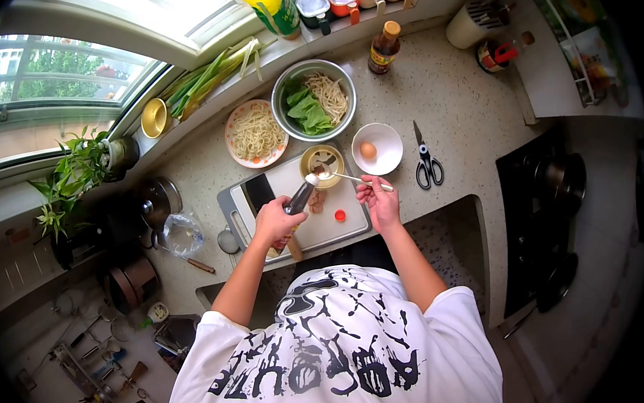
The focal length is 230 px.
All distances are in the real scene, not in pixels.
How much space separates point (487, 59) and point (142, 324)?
5.835 feet

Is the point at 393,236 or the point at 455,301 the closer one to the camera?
the point at 455,301

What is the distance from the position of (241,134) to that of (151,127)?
30.5 centimetres

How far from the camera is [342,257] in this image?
2.228 ft

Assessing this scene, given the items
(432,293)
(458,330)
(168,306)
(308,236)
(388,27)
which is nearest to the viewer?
(458,330)

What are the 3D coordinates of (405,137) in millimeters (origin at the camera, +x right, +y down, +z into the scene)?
(244, -179, 608)

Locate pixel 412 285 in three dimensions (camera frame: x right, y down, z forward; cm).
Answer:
(19.8, 18.3, 44.3)

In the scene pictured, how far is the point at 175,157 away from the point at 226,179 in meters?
0.229

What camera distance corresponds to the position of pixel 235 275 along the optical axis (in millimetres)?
437

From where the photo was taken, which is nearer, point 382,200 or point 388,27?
point 388,27

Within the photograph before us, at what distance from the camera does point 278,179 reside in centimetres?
67.6

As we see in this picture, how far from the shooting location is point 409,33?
50.9 centimetres

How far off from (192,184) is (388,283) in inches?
28.27

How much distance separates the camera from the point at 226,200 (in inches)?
28.09

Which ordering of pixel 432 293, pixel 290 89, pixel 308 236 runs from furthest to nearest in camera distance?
pixel 308 236 > pixel 290 89 > pixel 432 293

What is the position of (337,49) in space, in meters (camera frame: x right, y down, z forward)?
(0.050, -0.407, 0.519)

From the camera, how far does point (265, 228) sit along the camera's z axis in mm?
502

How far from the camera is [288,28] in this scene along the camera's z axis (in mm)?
365

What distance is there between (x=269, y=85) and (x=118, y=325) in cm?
130.4

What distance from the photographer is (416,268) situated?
446 mm

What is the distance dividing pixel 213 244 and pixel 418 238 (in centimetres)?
130.6

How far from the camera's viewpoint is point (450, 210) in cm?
132.9
